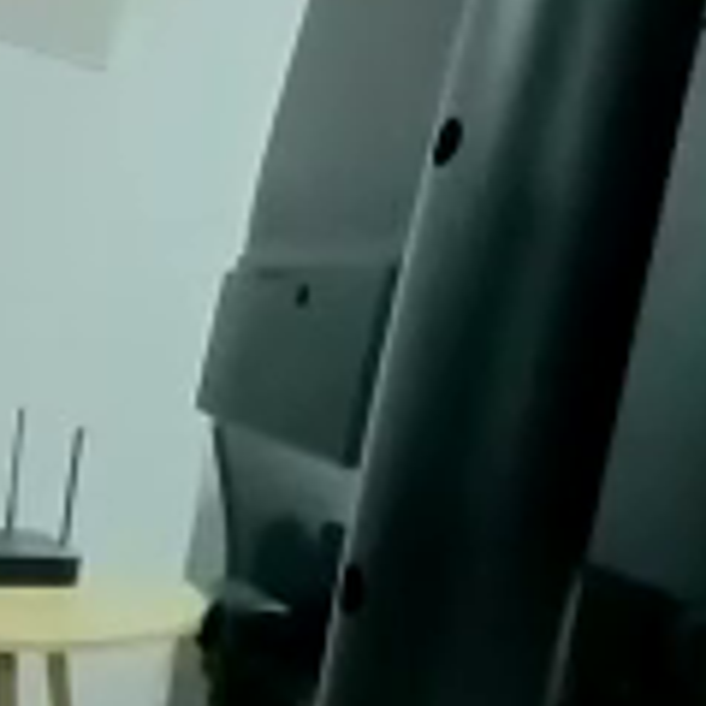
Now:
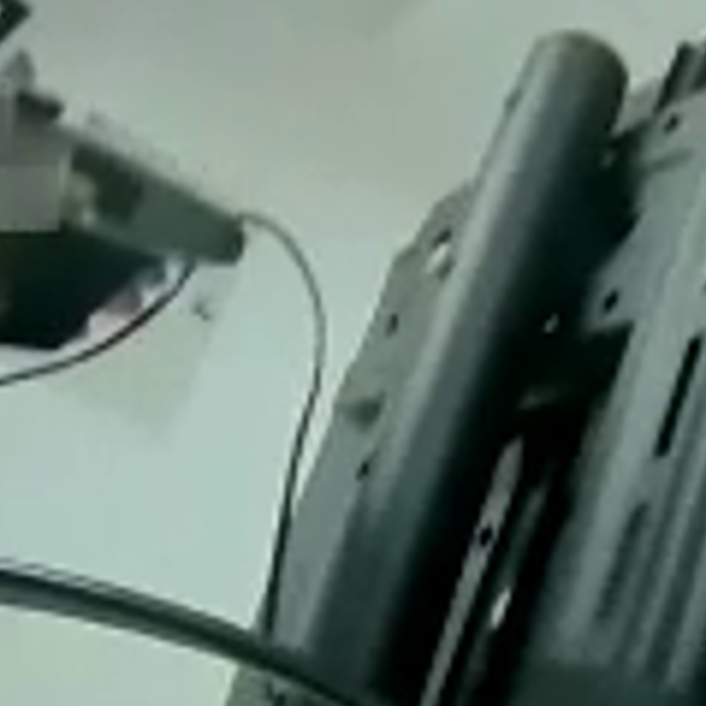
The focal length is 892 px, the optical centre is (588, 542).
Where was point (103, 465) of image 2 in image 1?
[35, 103]
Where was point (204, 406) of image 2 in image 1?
[140, 25]
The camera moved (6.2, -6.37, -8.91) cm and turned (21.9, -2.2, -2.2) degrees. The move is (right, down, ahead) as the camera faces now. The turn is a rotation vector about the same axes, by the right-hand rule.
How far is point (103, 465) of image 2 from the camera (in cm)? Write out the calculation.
Same point in image 1: (35, 103)
Lens distortion: too large to triangulate
Depth by eye ≈ 178.7 cm
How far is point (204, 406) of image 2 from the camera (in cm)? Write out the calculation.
Same point in image 1: (140, 25)
Lens distortion: too large to triangulate
Depth by eye ≈ 194.1 cm
